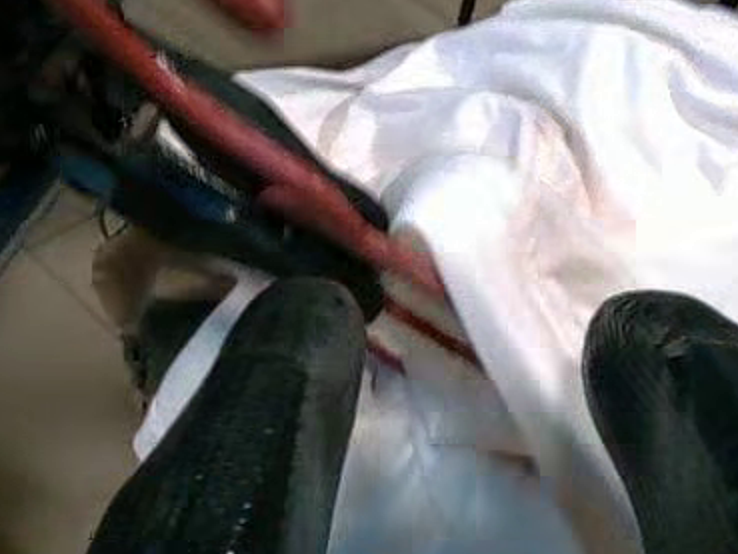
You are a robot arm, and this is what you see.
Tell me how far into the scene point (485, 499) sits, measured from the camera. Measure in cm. 22.3 centimetres
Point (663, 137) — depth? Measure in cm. 33.6 centimetres
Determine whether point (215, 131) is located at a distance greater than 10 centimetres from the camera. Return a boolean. True
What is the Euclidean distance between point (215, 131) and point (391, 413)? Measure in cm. 11.8 centimetres
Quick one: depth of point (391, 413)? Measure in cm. 23.8 centimetres
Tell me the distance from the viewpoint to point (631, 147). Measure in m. 0.334 metres
